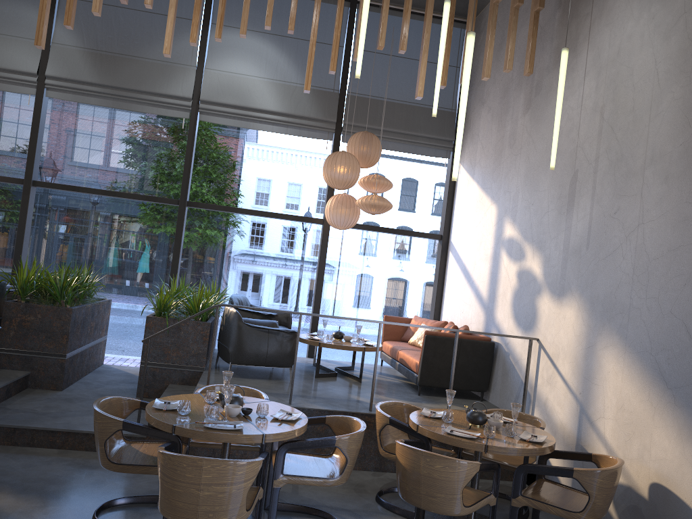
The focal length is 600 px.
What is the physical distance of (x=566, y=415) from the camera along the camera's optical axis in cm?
524

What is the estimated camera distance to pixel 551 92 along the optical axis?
6298 mm

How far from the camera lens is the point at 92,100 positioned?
8323mm

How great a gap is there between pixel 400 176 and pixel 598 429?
22364 mm

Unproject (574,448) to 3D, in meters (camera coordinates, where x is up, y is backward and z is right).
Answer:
(-1.60, -5.06, 1.93)

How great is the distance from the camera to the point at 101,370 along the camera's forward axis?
7.80 meters

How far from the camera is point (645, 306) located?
437cm

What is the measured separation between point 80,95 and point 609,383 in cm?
752

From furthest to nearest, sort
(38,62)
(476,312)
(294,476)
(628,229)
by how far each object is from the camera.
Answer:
1. (38,62)
2. (476,312)
3. (628,229)
4. (294,476)

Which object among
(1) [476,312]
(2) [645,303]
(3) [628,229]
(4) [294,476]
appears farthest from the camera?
(1) [476,312]

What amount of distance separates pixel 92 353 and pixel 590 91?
645 centimetres

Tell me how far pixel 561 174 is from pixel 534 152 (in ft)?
2.45

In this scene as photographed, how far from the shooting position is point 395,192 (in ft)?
86.9

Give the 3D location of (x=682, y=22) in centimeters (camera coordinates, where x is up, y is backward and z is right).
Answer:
(172, -436, 245)

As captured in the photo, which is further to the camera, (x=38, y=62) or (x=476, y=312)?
(x=38, y=62)

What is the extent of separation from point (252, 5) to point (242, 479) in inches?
290

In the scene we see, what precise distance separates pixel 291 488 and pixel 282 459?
1.18 m

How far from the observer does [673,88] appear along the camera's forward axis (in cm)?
437

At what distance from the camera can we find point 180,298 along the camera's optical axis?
7376mm

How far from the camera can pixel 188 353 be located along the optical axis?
21.9 ft

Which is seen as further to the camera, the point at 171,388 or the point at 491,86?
the point at 491,86

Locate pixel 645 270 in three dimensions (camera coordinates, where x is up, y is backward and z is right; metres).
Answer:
(-0.08, -4.43, 2.21)

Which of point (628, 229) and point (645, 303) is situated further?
point (628, 229)
